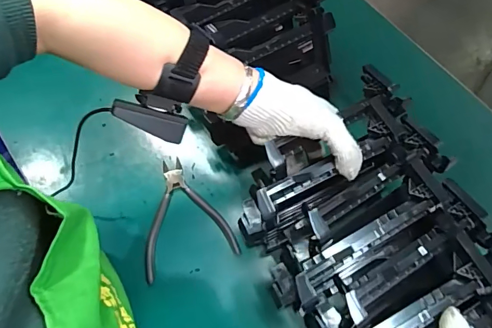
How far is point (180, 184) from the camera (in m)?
0.518
